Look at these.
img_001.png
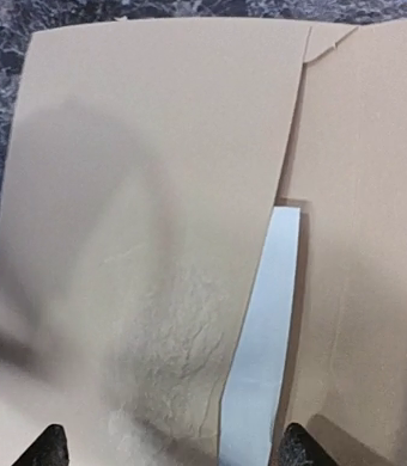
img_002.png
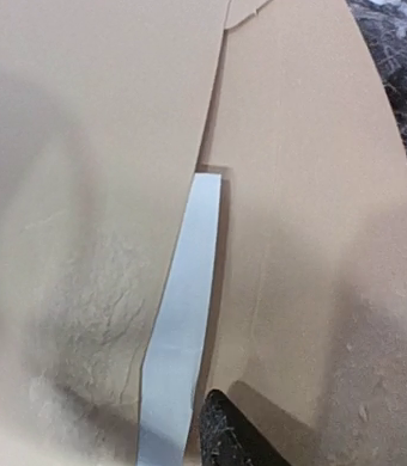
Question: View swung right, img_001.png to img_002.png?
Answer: yes

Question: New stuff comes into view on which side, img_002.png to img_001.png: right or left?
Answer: left

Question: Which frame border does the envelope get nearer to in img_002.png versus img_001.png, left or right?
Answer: left

